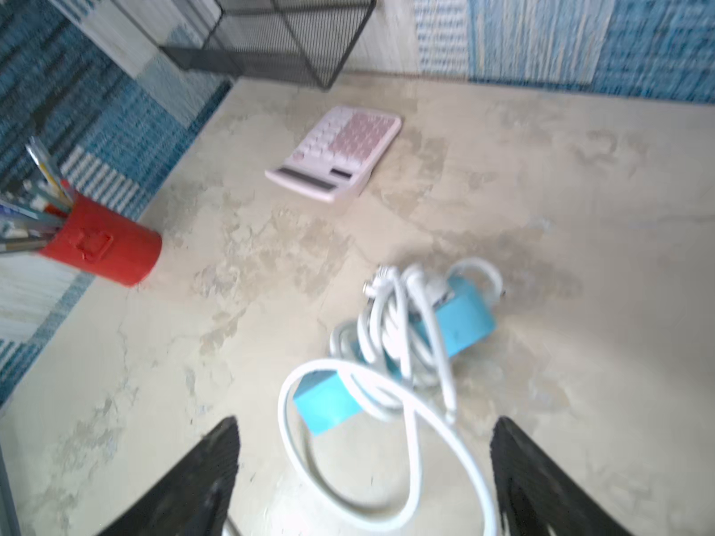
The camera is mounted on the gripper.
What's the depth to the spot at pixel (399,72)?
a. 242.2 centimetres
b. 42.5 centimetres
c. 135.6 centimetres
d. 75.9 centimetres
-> b. 42.5 centimetres
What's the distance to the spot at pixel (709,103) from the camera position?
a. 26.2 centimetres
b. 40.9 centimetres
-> a. 26.2 centimetres
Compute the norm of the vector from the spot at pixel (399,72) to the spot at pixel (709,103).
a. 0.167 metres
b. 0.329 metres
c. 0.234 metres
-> b. 0.329 metres
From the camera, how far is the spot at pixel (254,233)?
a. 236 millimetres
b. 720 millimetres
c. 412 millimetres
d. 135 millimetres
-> c. 412 millimetres
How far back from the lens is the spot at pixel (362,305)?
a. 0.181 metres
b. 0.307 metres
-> b. 0.307 metres
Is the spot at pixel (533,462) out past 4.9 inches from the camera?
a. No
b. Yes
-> a. No
